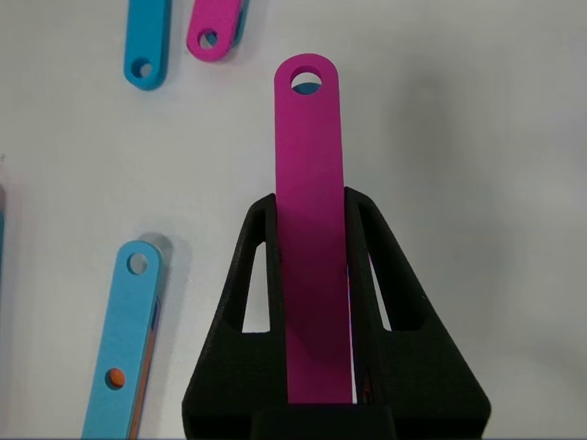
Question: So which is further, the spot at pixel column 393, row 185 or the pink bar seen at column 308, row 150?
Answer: I'd go with the spot at pixel column 393, row 185.

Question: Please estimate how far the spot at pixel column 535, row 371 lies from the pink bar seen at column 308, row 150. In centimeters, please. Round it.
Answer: Looks like 13 centimeters.

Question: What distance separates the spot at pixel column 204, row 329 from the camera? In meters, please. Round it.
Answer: The spot at pixel column 204, row 329 sits about 0.18 meters away.

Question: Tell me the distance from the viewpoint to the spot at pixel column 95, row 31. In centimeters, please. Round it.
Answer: 19 centimeters.

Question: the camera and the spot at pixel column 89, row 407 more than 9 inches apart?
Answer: no

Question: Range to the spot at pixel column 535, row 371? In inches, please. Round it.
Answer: Maybe 6 inches.

